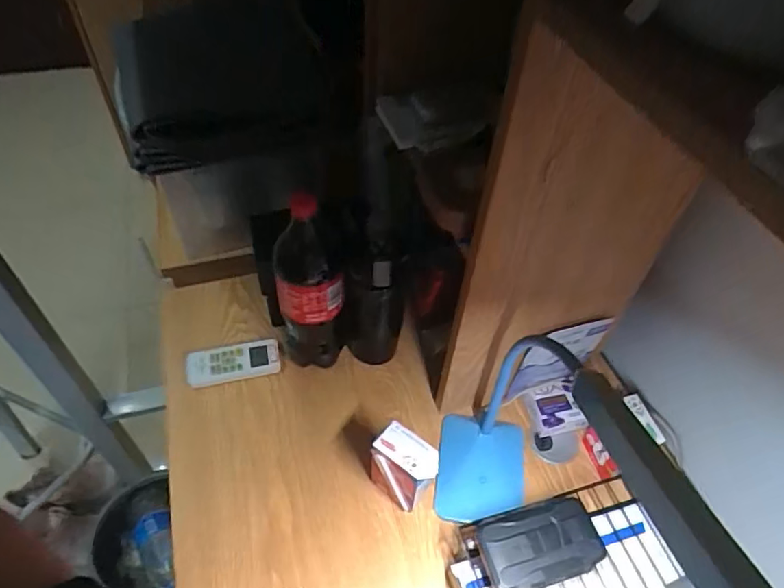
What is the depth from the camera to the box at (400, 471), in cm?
63.6
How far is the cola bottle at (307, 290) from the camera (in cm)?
70.2
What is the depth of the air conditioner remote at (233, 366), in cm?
77.5
